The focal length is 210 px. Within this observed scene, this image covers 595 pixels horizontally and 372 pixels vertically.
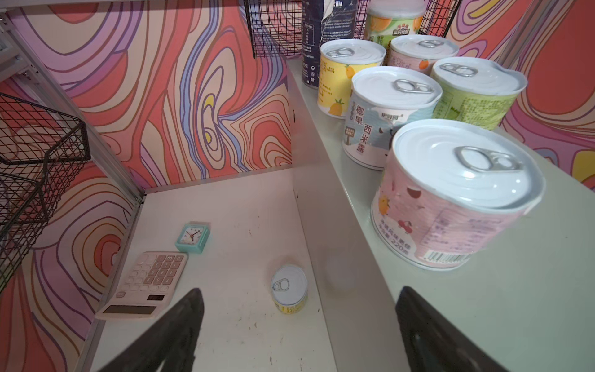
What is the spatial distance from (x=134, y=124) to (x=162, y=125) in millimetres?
64

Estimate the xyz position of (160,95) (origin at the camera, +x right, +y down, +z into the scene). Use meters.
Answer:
(-0.348, -0.204, 0.522)

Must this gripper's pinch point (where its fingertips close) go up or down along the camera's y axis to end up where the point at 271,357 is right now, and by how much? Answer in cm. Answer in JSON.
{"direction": "down", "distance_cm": 25.5}

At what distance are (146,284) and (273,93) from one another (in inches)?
20.94

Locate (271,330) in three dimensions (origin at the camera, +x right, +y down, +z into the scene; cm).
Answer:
(-5.6, 27.6, 41.6)

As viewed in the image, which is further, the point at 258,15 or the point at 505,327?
the point at 258,15

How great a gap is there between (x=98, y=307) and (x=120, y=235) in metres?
0.178

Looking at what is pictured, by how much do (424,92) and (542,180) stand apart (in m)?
0.099

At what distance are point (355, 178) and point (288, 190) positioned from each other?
18.24 inches

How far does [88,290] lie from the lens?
480 mm

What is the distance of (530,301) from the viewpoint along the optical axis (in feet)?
0.421

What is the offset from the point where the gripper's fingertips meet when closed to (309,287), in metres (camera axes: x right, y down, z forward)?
(0.023, 0.168, 0.372)

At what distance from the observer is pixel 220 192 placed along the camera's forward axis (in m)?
0.653

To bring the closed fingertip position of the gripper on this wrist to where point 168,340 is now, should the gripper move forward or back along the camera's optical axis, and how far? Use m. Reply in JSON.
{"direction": "back", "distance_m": 0.020}

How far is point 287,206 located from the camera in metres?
0.614

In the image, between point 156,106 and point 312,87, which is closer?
point 312,87

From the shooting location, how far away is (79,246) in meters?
0.473

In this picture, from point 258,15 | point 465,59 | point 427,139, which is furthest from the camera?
point 258,15

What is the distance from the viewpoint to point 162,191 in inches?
25.92

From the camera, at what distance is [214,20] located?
1.483ft

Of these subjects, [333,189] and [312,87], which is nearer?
[333,189]

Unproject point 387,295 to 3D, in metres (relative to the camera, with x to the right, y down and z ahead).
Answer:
(0.059, 0.070, 0.139)

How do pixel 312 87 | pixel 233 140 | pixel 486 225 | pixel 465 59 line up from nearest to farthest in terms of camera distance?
pixel 486 225
pixel 465 59
pixel 312 87
pixel 233 140

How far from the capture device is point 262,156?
709 millimetres

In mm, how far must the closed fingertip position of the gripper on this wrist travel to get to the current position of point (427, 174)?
92

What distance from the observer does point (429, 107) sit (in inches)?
6.38

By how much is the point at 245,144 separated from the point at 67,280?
19.65 inches
